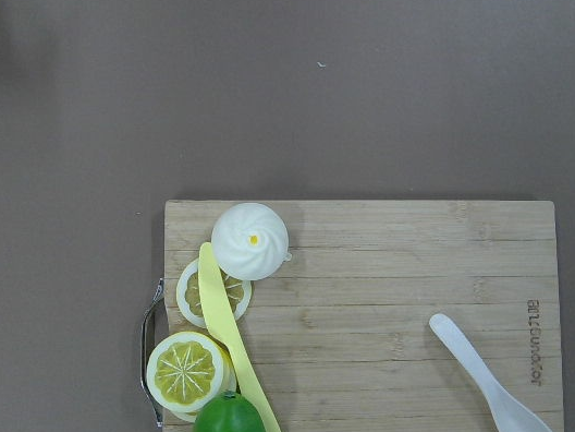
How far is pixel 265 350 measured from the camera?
0.409 meters

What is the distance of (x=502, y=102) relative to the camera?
1.514ft

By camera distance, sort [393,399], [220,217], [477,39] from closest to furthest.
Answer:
[220,217]
[393,399]
[477,39]

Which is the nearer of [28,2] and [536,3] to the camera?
[28,2]

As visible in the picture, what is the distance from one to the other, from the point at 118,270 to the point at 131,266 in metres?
0.011

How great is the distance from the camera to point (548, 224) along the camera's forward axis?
1.457ft

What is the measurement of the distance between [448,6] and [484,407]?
352 mm

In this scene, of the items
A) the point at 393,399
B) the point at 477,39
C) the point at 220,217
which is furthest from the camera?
the point at 477,39

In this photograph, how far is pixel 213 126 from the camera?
0.432 metres

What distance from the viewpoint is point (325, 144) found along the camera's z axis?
44.1 centimetres

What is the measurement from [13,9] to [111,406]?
0.341 metres

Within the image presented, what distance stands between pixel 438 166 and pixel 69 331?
0.341m

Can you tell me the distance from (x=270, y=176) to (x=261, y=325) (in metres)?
0.125

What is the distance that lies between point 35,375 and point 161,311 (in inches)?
4.35

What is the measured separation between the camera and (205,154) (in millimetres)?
429

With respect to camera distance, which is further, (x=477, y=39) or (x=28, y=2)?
(x=477, y=39)

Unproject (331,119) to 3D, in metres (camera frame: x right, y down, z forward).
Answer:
(0.038, -0.084, 0.444)

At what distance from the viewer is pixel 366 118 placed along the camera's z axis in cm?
44.7

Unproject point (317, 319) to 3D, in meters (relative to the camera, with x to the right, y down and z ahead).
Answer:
(0.024, 0.084, 0.416)

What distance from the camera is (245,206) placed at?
387 mm

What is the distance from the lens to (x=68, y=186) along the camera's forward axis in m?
0.415

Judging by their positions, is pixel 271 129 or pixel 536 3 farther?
pixel 536 3

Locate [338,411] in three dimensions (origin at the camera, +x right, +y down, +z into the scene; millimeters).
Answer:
(41, 158, 412)
